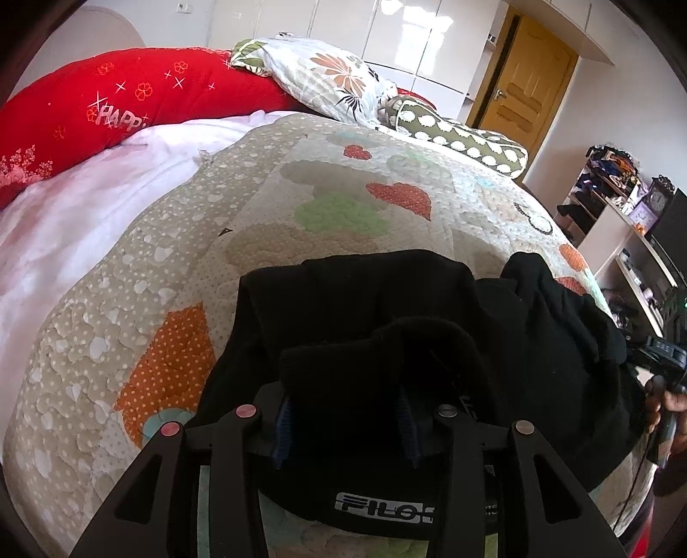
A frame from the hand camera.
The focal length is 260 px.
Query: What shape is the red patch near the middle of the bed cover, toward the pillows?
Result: It is heart-shaped.
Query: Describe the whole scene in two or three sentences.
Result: A gripper's black fingers reach toward a crumpled piece of dark clothing on a bed in a bedroom. Several pillows lie toward the far side, with white cabinets and a wooden door behind them. At the right, a hand holds another dark device near a cluttered shelf unit.
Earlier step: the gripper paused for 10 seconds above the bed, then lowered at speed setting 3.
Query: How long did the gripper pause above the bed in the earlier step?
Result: It paused for 10 seconds.
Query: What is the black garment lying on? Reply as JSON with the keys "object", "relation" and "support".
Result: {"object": "black garment", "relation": "on", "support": "quilted bed cover"}
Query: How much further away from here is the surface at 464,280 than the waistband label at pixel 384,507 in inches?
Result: 3.5 inches.
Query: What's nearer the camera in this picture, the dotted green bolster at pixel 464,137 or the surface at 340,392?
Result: The surface at 340,392.
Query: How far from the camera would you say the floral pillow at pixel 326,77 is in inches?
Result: 18.9 inches.
